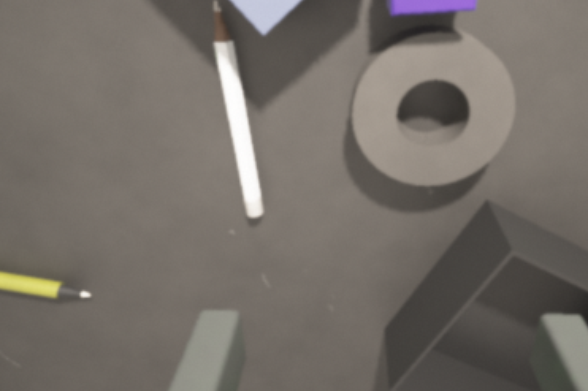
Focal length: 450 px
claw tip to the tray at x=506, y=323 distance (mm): 185
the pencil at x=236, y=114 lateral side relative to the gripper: left
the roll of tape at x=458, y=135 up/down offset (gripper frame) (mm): 12 up
